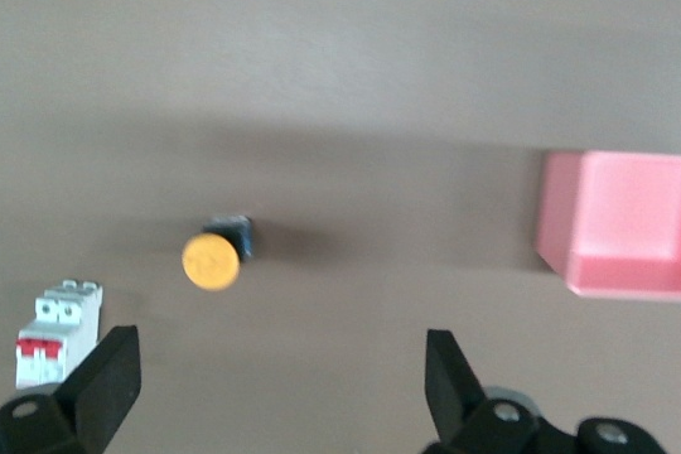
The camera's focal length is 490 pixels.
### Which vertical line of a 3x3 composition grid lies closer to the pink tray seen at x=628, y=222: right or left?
right

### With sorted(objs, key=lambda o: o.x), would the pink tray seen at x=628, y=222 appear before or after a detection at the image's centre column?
after

